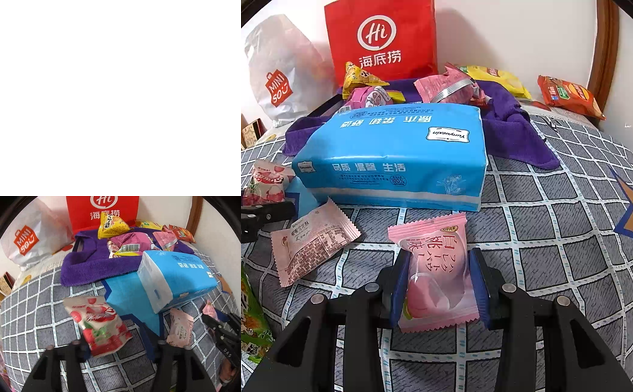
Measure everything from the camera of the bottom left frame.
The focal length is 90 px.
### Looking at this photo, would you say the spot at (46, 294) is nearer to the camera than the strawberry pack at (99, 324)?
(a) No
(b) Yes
a

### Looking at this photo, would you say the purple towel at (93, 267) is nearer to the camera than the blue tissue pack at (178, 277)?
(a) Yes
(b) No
b

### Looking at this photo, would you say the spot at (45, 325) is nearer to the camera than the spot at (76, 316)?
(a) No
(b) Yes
a

